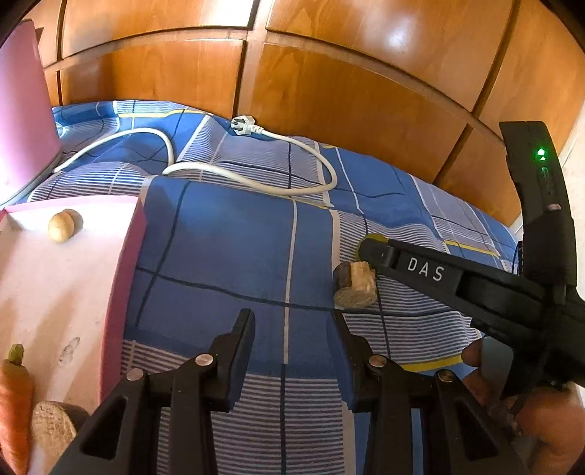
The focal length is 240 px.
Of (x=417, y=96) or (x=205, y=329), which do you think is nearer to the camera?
(x=205, y=329)

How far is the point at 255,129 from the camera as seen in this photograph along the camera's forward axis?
0.314 metres

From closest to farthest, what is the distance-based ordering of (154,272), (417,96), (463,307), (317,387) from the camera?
(463,307) → (317,387) → (154,272) → (417,96)

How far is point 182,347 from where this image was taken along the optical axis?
11.7cm

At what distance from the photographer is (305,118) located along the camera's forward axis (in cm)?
32.8

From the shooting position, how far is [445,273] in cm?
7.3

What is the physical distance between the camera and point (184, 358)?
0.113m

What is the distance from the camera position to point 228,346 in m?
0.082

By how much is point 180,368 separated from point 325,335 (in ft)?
0.343

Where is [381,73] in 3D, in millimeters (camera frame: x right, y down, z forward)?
(132, -246, 269)

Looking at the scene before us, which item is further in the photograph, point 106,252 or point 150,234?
point 150,234

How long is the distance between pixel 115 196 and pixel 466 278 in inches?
8.48

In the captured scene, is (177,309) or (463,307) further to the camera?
(177,309)

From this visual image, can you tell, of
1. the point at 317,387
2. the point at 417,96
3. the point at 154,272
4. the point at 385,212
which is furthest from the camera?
the point at 417,96

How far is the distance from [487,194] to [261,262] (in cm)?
55.4

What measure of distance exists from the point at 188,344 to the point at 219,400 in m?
0.073

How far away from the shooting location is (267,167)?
25.3 centimetres

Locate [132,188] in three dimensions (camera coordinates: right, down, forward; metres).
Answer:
(-0.139, -0.045, 0.168)

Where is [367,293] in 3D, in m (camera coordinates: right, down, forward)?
(0.052, 0.038, 0.154)

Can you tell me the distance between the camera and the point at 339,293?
15.9 centimetres

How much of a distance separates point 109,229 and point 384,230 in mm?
263

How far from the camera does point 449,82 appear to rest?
25.7 centimetres
